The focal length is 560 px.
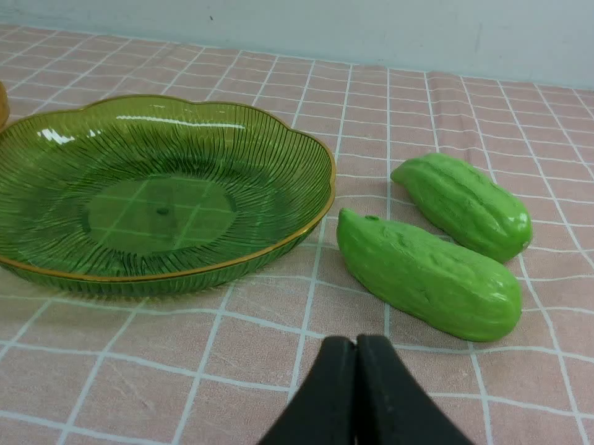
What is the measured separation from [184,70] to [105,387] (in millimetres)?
460

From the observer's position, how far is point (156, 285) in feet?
1.048

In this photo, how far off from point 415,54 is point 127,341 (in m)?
0.559

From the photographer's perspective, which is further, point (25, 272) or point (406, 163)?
point (406, 163)

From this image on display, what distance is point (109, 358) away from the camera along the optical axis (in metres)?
0.309

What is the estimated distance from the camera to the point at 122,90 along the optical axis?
0.609 metres

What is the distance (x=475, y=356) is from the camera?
12.62 inches

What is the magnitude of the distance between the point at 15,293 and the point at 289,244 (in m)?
0.164

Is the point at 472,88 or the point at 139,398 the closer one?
the point at 139,398

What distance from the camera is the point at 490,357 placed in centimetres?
32.1

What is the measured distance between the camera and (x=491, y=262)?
317 mm

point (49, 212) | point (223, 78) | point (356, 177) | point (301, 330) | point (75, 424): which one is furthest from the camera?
point (223, 78)

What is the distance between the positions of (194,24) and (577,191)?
1.682 feet

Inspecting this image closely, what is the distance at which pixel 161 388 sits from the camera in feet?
0.966

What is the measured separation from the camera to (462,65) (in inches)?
28.77

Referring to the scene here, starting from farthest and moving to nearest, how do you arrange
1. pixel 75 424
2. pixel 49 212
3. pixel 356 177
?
pixel 356 177
pixel 49 212
pixel 75 424

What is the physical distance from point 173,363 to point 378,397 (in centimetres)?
23.9

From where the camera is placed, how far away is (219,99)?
1.995ft

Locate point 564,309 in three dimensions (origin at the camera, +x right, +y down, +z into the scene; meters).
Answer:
(0.177, 0.058, 0.361)

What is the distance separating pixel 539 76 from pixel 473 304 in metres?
0.539

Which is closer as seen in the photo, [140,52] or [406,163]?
[406,163]

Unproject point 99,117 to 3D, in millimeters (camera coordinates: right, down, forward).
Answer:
(-162, -87, 478)

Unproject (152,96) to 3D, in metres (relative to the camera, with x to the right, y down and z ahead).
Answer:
(-0.123, -0.109, 0.495)
